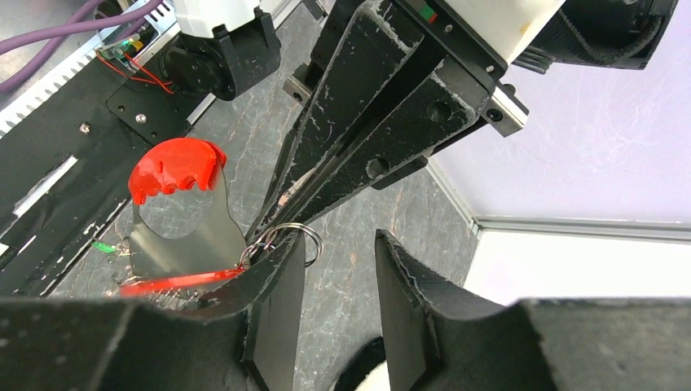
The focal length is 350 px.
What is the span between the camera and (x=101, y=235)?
370 millimetres

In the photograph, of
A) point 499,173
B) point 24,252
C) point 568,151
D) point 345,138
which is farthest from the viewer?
point 499,173

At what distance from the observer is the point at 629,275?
0.694 meters

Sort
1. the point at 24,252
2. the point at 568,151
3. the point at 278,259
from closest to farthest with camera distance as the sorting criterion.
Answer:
the point at 278,259, the point at 24,252, the point at 568,151

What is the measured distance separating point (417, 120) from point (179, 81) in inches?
14.23

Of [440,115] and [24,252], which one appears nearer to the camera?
[440,115]

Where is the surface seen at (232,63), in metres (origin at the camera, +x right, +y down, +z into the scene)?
(-0.100, -0.121, 0.317)

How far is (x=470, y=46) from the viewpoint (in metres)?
0.119

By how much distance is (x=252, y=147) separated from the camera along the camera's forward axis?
1.602ft

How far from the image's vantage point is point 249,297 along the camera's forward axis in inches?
3.09

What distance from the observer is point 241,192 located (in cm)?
47.7

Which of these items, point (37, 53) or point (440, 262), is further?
point (440, 262)

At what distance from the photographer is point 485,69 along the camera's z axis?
0.122 m

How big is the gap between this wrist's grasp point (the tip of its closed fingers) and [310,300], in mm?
436

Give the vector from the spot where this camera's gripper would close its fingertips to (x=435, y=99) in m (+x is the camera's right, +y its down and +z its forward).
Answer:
(0.031, -0.048, -0.038)

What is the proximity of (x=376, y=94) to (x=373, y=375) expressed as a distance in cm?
54.0

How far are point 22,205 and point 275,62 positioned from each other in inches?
10.82

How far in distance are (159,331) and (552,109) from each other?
0.696 metres

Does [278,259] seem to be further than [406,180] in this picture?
No

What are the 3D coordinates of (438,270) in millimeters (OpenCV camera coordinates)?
(214, 165, 792)

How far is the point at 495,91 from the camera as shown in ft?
0.406

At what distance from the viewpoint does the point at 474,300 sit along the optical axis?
0.251ft

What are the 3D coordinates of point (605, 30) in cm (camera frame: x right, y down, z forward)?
(10.9, -6.9, 14.5)

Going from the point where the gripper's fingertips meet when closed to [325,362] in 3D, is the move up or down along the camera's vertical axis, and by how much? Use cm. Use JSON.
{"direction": "down", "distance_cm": 25.2}

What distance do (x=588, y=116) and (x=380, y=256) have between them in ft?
2.037

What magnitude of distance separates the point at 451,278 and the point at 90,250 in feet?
2.321

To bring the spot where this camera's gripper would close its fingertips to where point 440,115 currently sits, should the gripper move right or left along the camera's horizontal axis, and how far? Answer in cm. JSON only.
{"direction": "right", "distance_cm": 3.4}
